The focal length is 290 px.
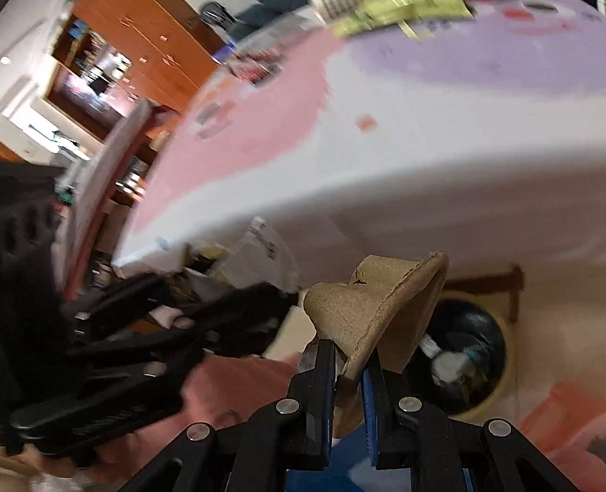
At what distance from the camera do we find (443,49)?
0.587 ft

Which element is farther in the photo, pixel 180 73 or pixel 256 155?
pixel 180 73

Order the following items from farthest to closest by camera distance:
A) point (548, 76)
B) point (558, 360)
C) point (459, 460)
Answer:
1. point (558, 360)
2. point (548, 76)
3. point (459, 460)

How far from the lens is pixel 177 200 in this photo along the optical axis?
0.296 metres

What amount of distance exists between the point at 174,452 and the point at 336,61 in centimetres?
31.6

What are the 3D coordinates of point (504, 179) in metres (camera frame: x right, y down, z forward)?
(0.104, -0.039, 0.123)

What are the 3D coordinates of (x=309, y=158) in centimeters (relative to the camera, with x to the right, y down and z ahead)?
(0.3, -6.2, 19.7)

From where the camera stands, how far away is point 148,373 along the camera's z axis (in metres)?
0.084

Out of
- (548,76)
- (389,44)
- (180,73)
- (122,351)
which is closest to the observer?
(122,351)

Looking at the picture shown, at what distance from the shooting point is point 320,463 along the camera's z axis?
6.3cm

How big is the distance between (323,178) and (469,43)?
0.179 m

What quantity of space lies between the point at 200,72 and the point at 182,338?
288.8cm

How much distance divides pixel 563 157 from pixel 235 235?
229 mm

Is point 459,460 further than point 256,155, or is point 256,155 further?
point 256,155

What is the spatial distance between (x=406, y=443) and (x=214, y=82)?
1.931 feet

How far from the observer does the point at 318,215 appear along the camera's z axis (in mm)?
186

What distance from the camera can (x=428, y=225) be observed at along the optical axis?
0.169 m

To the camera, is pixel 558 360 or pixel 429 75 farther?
pixel 558 360

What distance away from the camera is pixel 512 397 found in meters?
0.528

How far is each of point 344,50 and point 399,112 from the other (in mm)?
147

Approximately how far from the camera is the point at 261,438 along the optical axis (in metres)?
0.063

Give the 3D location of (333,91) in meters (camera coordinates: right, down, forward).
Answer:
(0.021, -0.134, 0.222)

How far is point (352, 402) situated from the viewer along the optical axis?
10.0 centimetres
